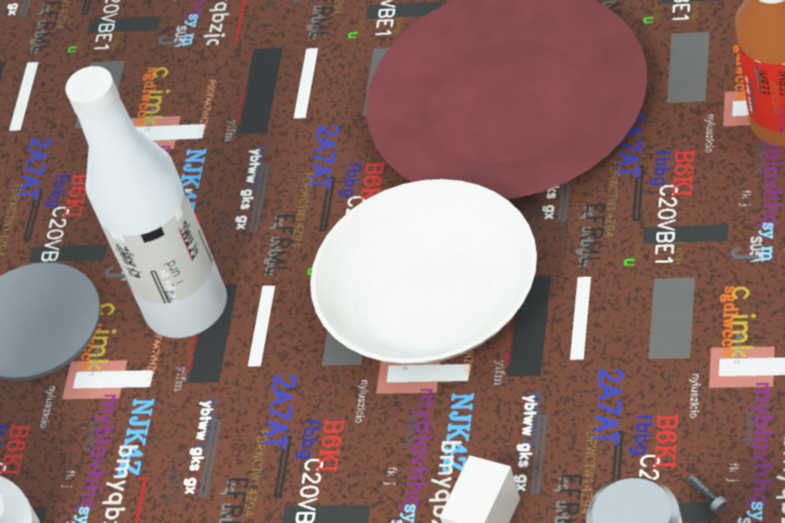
Input: What's the depth to the bottle at pixel 145,213?
(a) 3.32 m
(b) 1.68 m
(c) 0.85 m
Output: b
Input: So how far is the plate at pixel 507,93 from the bowl at pixel 423,271?
(a) 0.55 m
(b) 0.30 m
(c) 0.16 m
Output: c
Input: Compute the norm of the vector from the bottle at pixel 145,213 to the bolt at pixel 709,496.
(a) 3.98 m
(b) 0.41 m
(c) 0.87 m
(d) 1.86 m
Output: b
Input: Depth estimate for the bowl at pixel 423,271, please.
(a) 1.77 m
(b) 1.23 m
Output: a
Input: Out of the bolt at pixel 709,496 and the plate at pixel 507,93, which is closer in?
(a) the plate
(b) the bolt
Output: b
